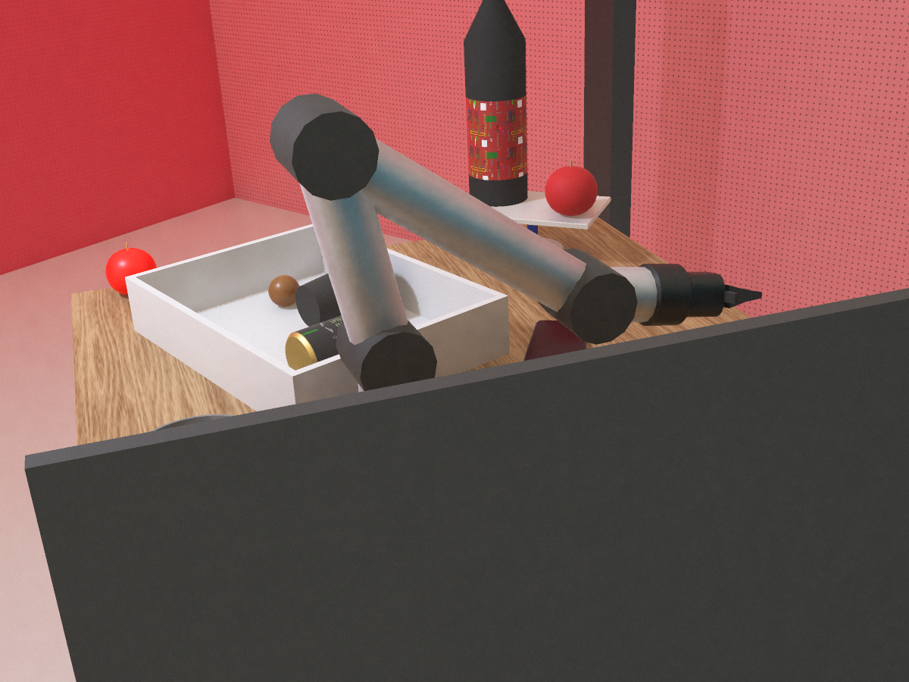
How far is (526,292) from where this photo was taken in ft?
3.635

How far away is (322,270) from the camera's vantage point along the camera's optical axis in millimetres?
1580

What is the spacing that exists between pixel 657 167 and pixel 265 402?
106.93 inches

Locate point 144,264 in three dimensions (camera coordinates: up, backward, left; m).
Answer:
(0.106, -1.509, 0.432)

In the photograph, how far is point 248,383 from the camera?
119.9 centimetres

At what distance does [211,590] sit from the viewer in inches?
33.52

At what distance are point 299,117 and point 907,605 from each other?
2.603 ft

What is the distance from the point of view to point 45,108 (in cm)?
435.4

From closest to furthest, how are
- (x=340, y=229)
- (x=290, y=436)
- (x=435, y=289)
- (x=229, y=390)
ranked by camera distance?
1. (x=290, y=436)
2. (x=340, y=229)
3. (x=229, y=390)
4. (x=435, y=289)

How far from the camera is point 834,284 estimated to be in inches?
133.86

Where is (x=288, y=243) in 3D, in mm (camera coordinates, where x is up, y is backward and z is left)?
(137, -1527, 234)

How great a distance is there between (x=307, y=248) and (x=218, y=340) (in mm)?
357

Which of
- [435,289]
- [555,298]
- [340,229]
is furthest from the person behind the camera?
[435,289]

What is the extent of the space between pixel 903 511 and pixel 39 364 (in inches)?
122.19

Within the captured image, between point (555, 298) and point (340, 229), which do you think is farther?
point (555, 298)

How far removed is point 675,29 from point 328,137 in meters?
2.763

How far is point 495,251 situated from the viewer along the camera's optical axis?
1.055 meters

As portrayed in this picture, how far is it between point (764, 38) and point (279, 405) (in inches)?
101.78

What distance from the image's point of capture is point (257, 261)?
1503 mm

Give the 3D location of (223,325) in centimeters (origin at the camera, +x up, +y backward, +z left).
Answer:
(2.0, -141.8, 30.2)

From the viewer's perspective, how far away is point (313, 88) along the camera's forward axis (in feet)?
15.086

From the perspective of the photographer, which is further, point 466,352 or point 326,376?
point 466,352

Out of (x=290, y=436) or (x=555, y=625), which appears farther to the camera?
(x=555, y=625)
